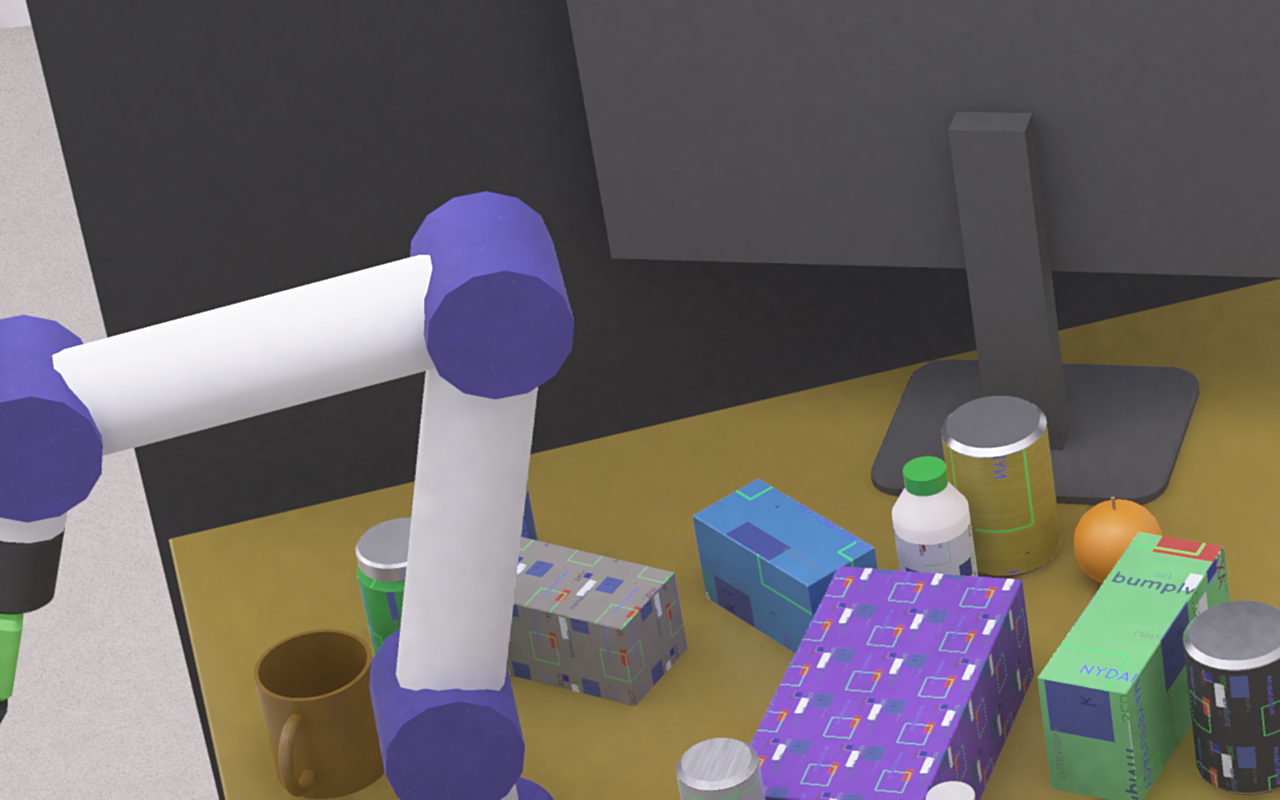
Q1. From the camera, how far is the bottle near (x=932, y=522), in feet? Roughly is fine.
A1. 11 feet.

